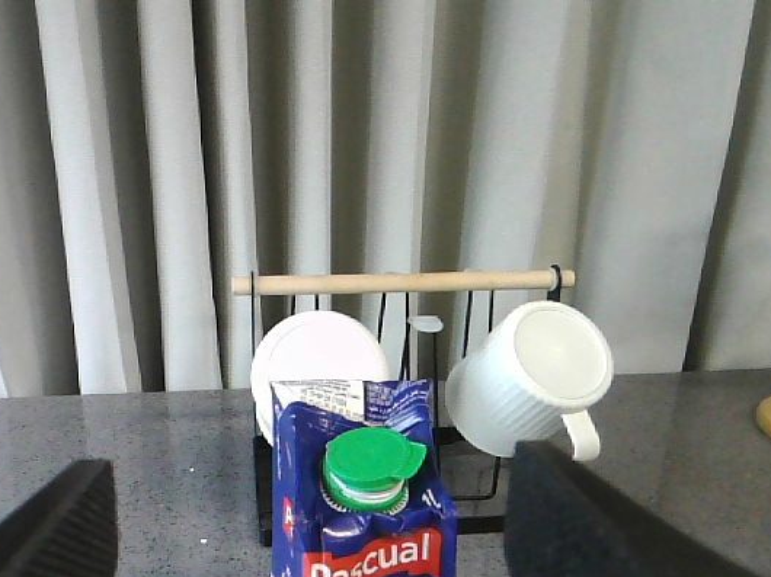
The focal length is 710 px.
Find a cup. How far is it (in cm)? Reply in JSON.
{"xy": [538, 371], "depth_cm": 43.9}
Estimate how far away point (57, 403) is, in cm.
68.7
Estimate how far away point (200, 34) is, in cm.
60.0
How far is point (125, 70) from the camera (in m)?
0.626
